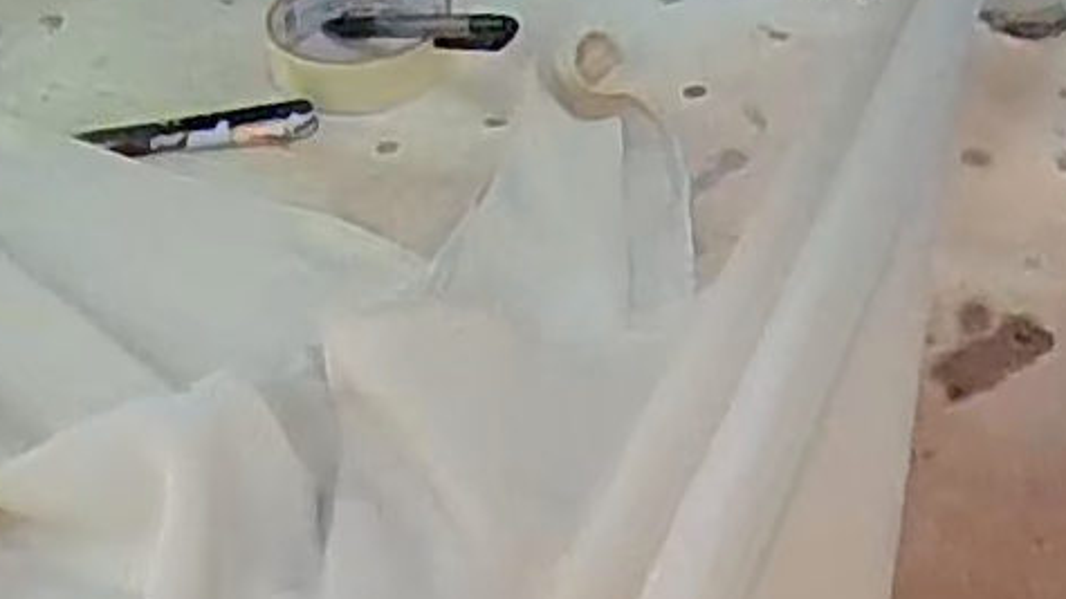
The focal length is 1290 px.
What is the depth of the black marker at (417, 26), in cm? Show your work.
Opposite edges: (321, 26), (509, 26)
Real size across the line of sight ~ 8.0 cm
Size in pixels = 509 - 321 = 188 px
Distance from the camera = focal length * real size / size in pixels = 1290 * 8.0 / 188 = 54.9 cm
